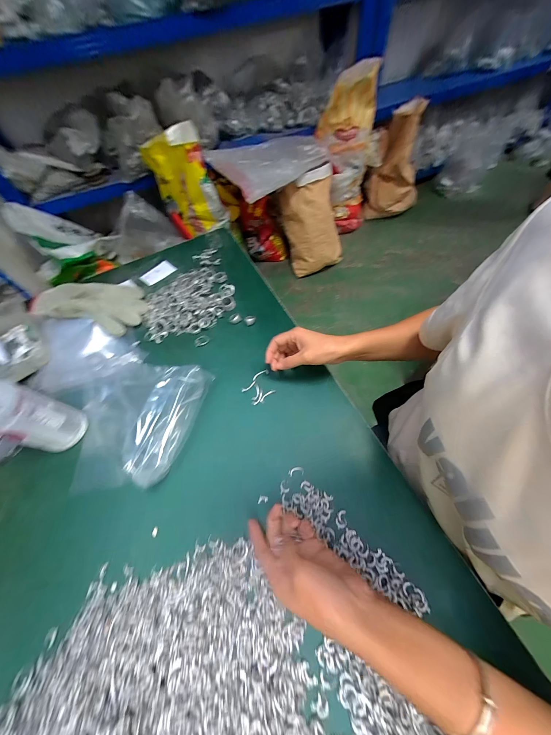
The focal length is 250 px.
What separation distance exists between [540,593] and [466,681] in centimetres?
9.2

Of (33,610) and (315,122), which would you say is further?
(315,122)

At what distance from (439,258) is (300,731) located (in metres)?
2.012

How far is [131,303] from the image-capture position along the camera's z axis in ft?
1.730

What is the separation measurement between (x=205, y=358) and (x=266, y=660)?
41.3 cm

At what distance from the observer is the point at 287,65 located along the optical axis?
122.0 cm

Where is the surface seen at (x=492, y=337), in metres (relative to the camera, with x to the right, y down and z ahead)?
(0.179, -0.025, 0.203)

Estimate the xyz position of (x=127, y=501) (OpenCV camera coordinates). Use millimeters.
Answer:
(-214, 194, 357)

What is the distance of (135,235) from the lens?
1.298m

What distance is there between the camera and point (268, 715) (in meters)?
0.246

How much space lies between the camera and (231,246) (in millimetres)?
632

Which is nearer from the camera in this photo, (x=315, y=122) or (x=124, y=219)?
(x=124, y=219)

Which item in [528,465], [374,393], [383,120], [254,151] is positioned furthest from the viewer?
[383,120]

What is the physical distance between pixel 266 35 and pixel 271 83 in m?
0.241

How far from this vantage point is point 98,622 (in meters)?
0.287

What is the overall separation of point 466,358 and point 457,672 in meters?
0.247

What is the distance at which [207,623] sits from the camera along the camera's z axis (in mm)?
284

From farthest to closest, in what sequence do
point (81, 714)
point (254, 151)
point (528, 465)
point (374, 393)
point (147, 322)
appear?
point (254, 151), point (374, 393), point (147, 322), point (81, 714), point (528, 465)

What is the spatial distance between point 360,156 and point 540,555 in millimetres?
2082

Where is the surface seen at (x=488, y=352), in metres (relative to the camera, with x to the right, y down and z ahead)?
(0.176, -0.012, 0.204)

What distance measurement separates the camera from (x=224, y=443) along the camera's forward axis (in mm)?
400

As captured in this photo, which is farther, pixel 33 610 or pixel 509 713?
pixel 33 610

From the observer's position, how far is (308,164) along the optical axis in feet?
4.406
